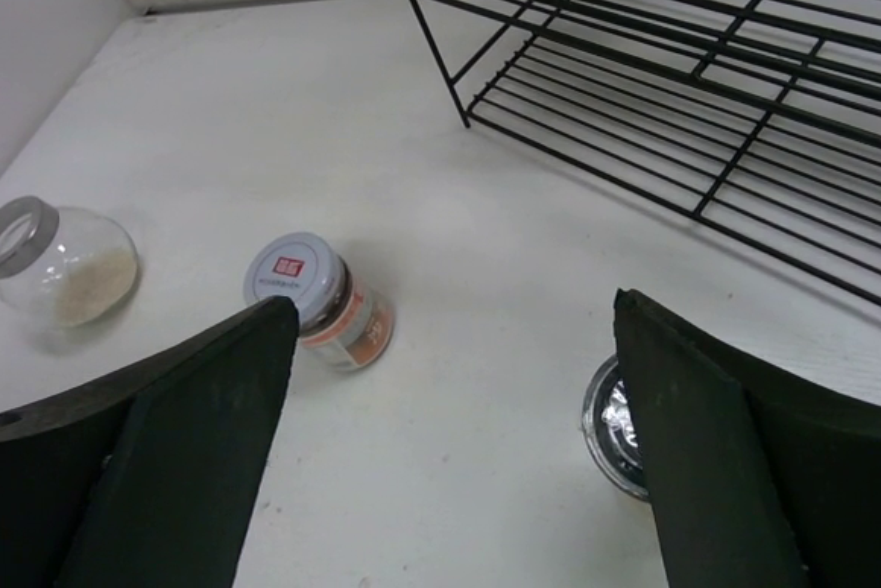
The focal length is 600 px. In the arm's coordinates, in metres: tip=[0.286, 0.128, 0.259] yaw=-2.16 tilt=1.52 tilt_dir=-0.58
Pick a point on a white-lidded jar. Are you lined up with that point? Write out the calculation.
White-lidded jar: at (345, 318)
Spot straight below the gripper: (600, 509)
Gap right in the image ≈ -0.136 m
Gap up in the image ≈ 0.109 m
Image right, in the arm's axes = (cos(yaw), sin(yaw)) = (cos(-2.16), sin(-2.16)) = (-0.556, -0.831)
Image up, in the arm's axes = (-sin(yaw), cos(yaw)) = (0.831, -0.556)
Move = gap right * image right + gap up * image up = -0.136 * (-0.556, -0.831) + 0.109 * (0.831, -0.556) = (0.166, 0.052) m
Goal = tip + move = (0.286, 0.128) + (0.166, 0.052) = (0.452, 0.180) m
Distance to move = sqrt(0.166^2 + 0.052^2) = 0.174 m
Lined up (within 0.02 m)? 0.174 >= 0.02, so no
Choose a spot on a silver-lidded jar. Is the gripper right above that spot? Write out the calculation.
Silver-lidded jar: at (605, 420)
Spot straight below the gripper: (600, 509)
Gap right in the image ≈ 0.022 m
Gap up in the image ≈ 0.004 m
Image right, in the arm's axes = (cos(yaw), sin(yaw)) = (cos(-2.16), sin(-2.16)) = (-0.556, -0.831)
Image up, in the arm's axes = (-sin(yaw), cos(yaw)) = (0.831, -0.556)
Move = gap right * image right + gap up * image up = 0.022 * (-0.556, -0.831) + 0.004 * (0.831, -0.556) = (-0.009, -0.021) m
Goal = tip + move = (0.286, 0.128) + (-0.009, -0.021) = (0.277, 0.107) m
Distance to move = sqrt((-0.009)^2 + (-0.021)^2) = 0.023 m
Lined up (within 0.02 m)? 0.023 >= 0.02, so no
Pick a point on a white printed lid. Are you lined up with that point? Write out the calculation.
White printed lid: at (298, 268)
Spot straight below the gripper: (600, 509)
Gap right in the image ≈ -0.151 m
Gap up in the image ≈ 0.127 m
Image right, in the arm's axes = (cos(yaw), sin(yaw)) = (cos(-2.16), sin(-2.16)) = (-0.556, -0.831)
Image up, in the arm's axes = (-sin(yaw), cos(yaw)) = (0.831, -0.556)
Move = gap right * image right + gap up * image up = -0.151 * (-0.556, -0.831) + 0.127 * (0.831, -0.556) = (0.189, 0.055) m
Goal = tip + move = (0.286, 0.128) + (0.189, 0.055) = (0.475, 0.183) m
Distance to move = sqrt(0.189^2 + 0.055^2) = 0.197 m
Lined up (within 0.02 m)? 0.197 >= 0.02, so no
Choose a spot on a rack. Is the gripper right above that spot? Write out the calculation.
Rack: at (792, 32)
Spot straight below the gripper: (600, 509)
Gap right in the image ≈ 0.197 m
Gap up in the image ≈ 0.329 m
Image right, in the arm's axes = (cos(yaw), sin(yaw)) = (cos(-2.16), sin(-2.16)) = (-0.556, -0.831)
Image up, in the arm's axes = (-sin(yaw), cos(yaw)) = (0.831, -0.556)
Move = gap right * image right + gap up * image up = 0.197 * (-0.556, -0.831) + 0.329 * (0.831, -0.556) = (0.164, -0.347) m
Goal = tip + move = (0.286, 0.128) + (0.164, -0.347) = (0.450, -0.219) m
Distance to move = sqrt(0.164^2 + (-0.347)^2) = 0.384 m
Lined up (within 0.02 m)? 0.384 >= 0.02, so no
